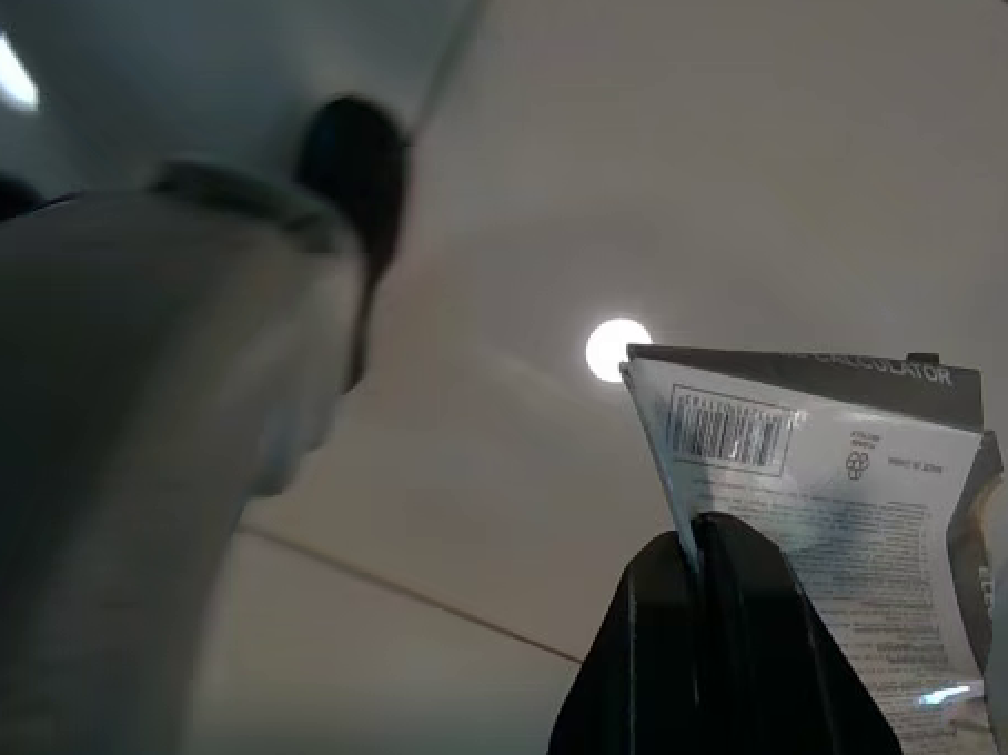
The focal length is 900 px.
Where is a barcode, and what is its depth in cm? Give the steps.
Pixel: (716, 429)
Opposite edges: (721, 463), (733, 398)
Span in the image = sqrt((733 - 721)**2 + (463 - 398)**2) = 66 px
Physical span ~ 1.0 cm
Distance = focal length * physical span / span in the image = 900 * 1.0 / 66 = 13.6 cm
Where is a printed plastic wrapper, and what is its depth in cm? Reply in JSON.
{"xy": [864, 462], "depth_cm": 14.8}
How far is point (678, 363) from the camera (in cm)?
13.6
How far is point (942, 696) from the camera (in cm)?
14.8
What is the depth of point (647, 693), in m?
0.078
